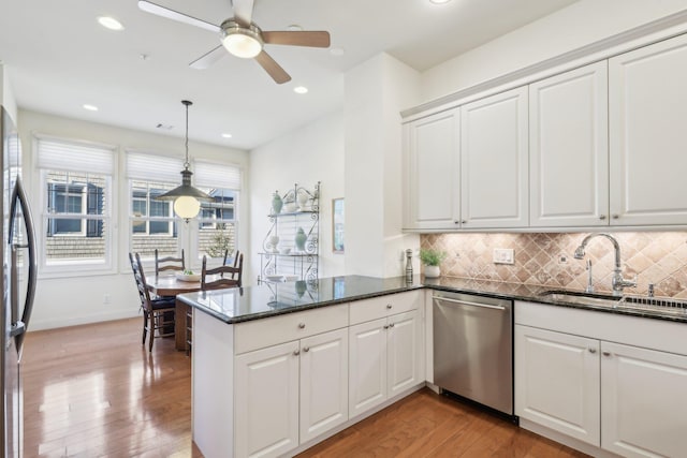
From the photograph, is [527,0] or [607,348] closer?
[607,348]

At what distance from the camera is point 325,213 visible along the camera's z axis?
4766 millimetres

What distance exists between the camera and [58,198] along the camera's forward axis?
15.9 ft

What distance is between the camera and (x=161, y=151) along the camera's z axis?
5.65 metres

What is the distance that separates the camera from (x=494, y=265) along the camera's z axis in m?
2.92

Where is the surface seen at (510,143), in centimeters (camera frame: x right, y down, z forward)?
(125, -64, 253)

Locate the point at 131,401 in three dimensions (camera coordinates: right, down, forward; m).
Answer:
(-1.67, 1.36, 2.67)

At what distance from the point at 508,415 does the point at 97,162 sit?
6015mm

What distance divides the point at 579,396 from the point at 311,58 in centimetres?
333

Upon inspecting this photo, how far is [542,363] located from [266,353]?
1719 millimetres

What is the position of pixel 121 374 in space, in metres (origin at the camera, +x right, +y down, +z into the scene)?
(-2.08, 1.37, 3.17)

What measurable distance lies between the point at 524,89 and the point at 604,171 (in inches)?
31.6

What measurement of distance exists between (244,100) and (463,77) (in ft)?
8.47

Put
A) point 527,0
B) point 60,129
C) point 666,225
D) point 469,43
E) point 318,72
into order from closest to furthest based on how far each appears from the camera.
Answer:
point 666,225 → point 527,0 → point 469,43 → point 318,72 → point 60,129

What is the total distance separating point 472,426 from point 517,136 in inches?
81.9

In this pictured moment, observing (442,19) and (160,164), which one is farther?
(160,164)

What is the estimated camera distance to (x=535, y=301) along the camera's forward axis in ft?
7.14

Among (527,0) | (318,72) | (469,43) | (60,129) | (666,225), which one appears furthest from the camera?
(60,129)

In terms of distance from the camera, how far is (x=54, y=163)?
4746mm

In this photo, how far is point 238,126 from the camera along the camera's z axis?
5.21 metres

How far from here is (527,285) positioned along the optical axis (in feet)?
8.71

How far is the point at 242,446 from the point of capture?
172 cm

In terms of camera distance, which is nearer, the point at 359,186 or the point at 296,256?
the point at 359,186
